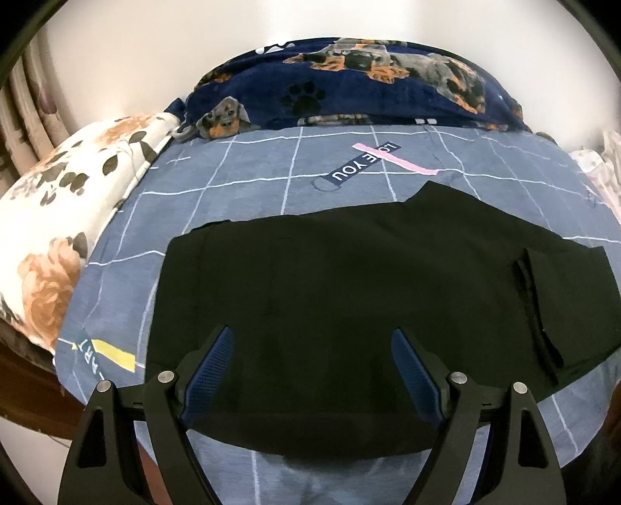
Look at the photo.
Roughly how far is the spot at x=162, y=152 from the spot at x=472, y=298 in the actual scene?
603 mm
Roughly how far is the spot at x=443, y=360 from the spot at x=215, y=133 in the actual scene?
503 mm
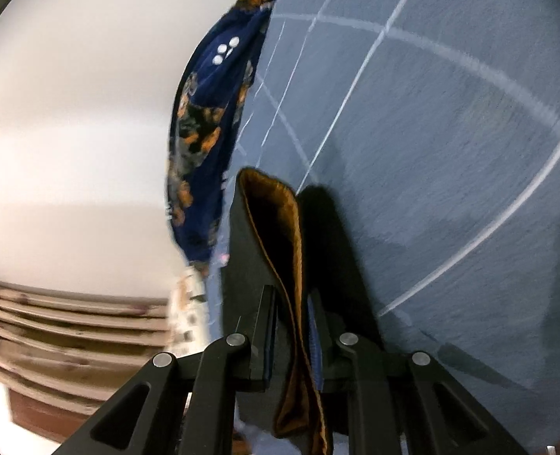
Roughly how far is the spot at x=209, y=192 from the spot at x=400, y=241 in the actual scene?
506 mm
Roughly how far is the spot at x=472, y=176 from the spot at x=220, y=183 in the actual scene?
523 mm
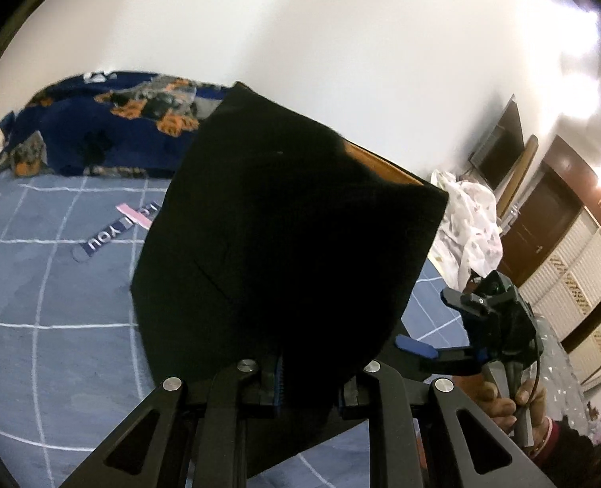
Roughly how far is the spot at x=343, y=67 from the spot at x=159, y=177 in the actual scene?
585 mm
Roughly how far is the spot at x=426, y=113 from the spot at x=440, y=103 in the actual scene?
106 mm
